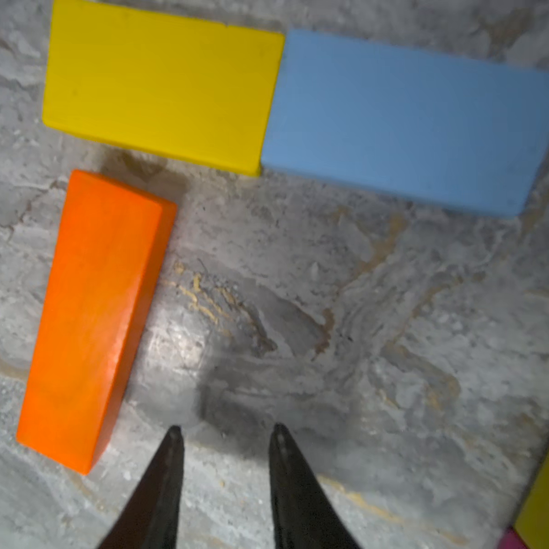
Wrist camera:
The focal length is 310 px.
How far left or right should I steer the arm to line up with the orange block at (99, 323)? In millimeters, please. Left by 40 millimeters.
